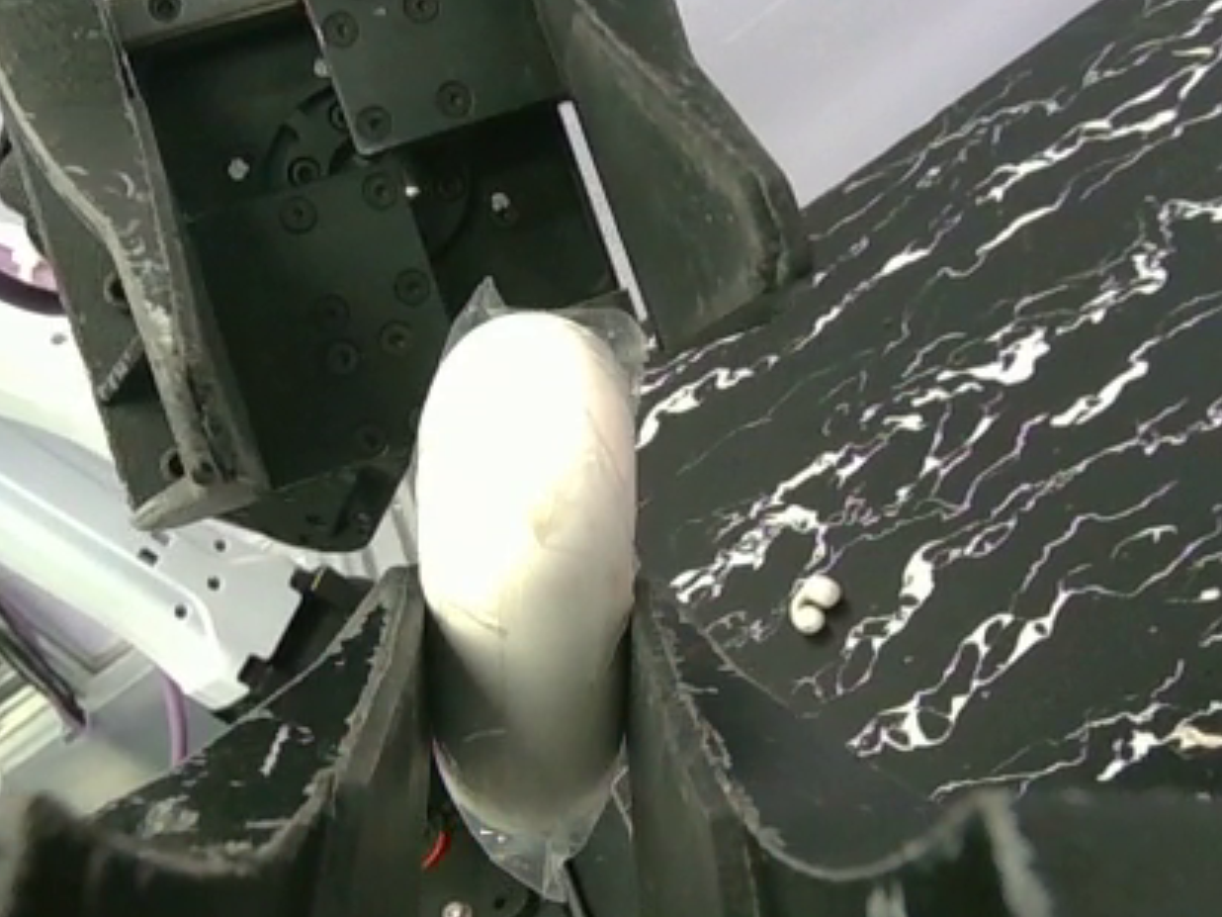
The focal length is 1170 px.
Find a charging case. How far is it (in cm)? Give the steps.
Location: (529, 479)
Edge pixels: (422, 588), (632, 599)
Span in the image = √((632 - 422)² + (599 - 588)²) = 210 px
True span ≈ 2.3 cm
Distance from the camera = focal length · true span / span in the image = 1170 · 2.3 / 210 = 12.8 cm
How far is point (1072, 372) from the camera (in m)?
0.579
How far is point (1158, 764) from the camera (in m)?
0.431
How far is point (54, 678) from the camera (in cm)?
82.9
